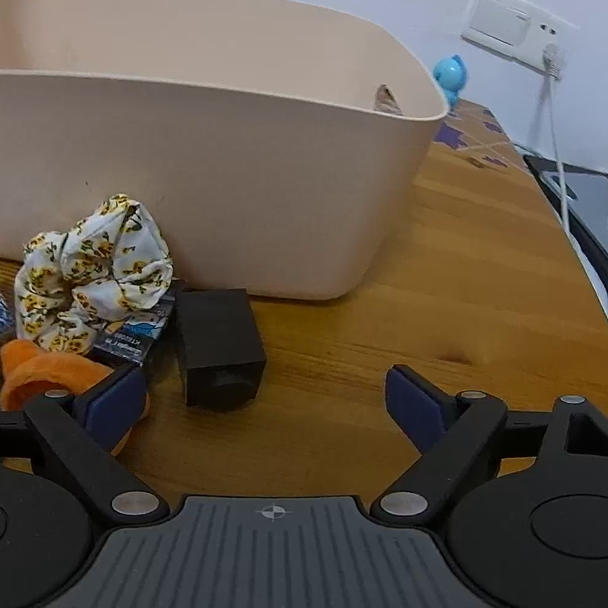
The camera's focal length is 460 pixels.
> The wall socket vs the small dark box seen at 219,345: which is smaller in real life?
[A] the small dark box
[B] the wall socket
A
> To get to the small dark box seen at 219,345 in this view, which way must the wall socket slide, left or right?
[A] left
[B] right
A
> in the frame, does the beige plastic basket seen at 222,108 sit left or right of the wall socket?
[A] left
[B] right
A
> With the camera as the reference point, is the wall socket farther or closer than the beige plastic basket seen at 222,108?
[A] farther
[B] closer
A
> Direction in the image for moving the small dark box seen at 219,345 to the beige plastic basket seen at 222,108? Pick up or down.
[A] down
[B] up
B
